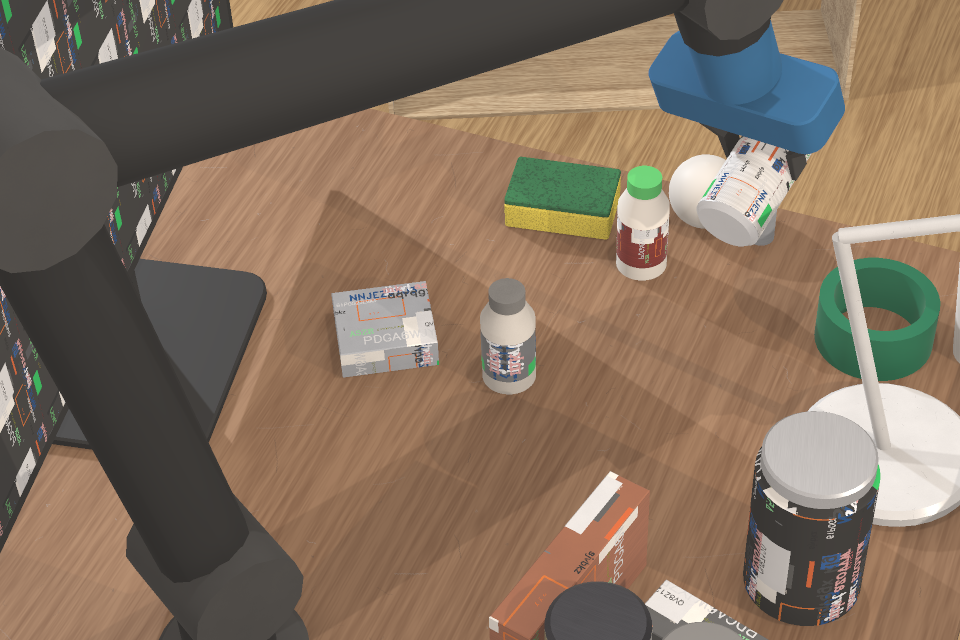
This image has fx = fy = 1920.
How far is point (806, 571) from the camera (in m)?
1.388
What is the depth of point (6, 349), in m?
1.356
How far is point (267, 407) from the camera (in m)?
1.615
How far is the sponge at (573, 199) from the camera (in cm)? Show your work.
Real size ≈ 10.1 cm
Edge pixels: (507, 190), (617, 205)
Size in the image = √((617 − 507)² + (205 − 190)²) = 111 px
Distance from the camera = focal length × real size ÷ size in the image = 1920 × 10.1 ÷ 111 = 174.7 cm
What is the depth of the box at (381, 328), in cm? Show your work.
Real size ≈ 8.2 cm
Edge pixels: (337, 335), (433, 322)
Size in the image = √((433 − 337)² + (335 − 322)²) = 97 px
Distance from the camera = focal length × real size ÷ size in the image = 1920 × 8.2 ÷ 97 = 162.3 cm
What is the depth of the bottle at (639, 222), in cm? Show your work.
Real size ≈ 4.5 cm
Edge pixels: (617, 222), (668, 224)
Size in the image = √((668 − 617)² + (224 − 222)²) = 51 px
Distance from the camera = focal length × real size ÷ size in the image = 1920 × 4.5 ÷ 51 = 169.4 cm
